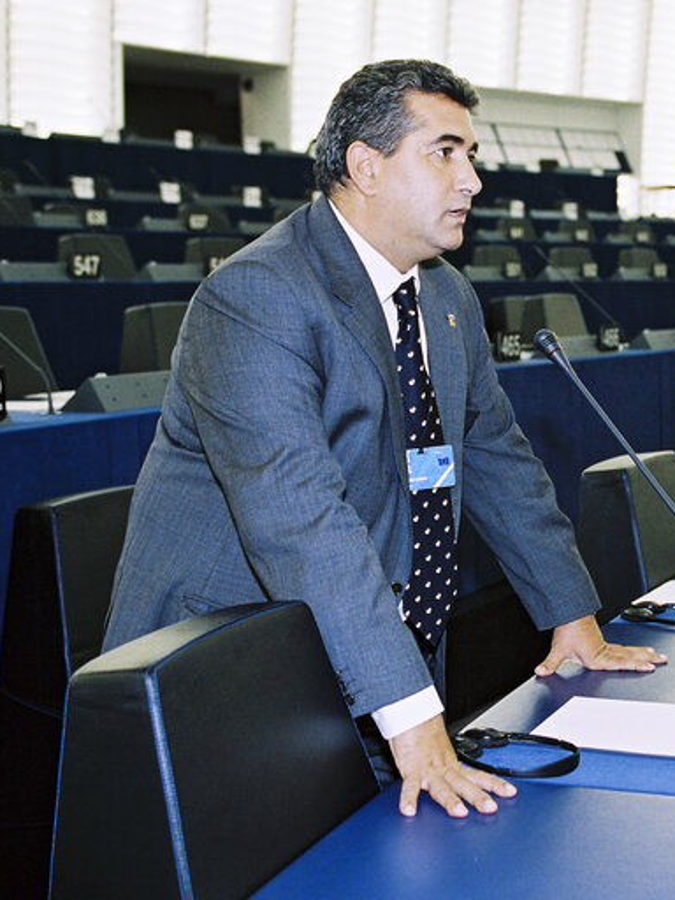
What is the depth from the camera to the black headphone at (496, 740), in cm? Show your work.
Edge pixels: (454, 746), (580, 762)
Physical size parallel to the image plane ≈ 12.1 cm
Size in the image = √((580 - 454)² + (762 - 746)²) = 127 px
Focal length ≈ 1260 px
Distance = focal length · physical size / size in the image = 1260 · 12.1 / 127 = 120.0 cm
